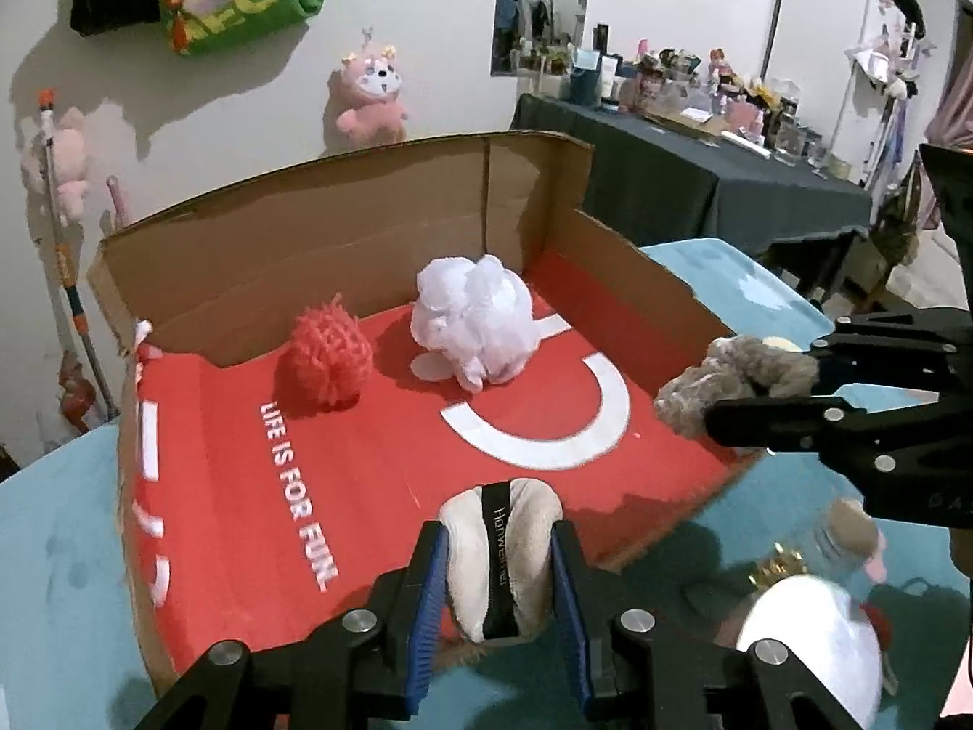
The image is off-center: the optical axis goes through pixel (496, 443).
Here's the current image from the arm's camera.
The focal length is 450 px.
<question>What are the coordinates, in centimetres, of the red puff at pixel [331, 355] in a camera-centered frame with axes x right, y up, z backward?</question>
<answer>(-9.1, 3.6, -23.8)</answer>
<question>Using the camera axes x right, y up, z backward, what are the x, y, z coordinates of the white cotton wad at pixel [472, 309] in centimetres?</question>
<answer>(-1.3, 6.6, -26.1)</answer>
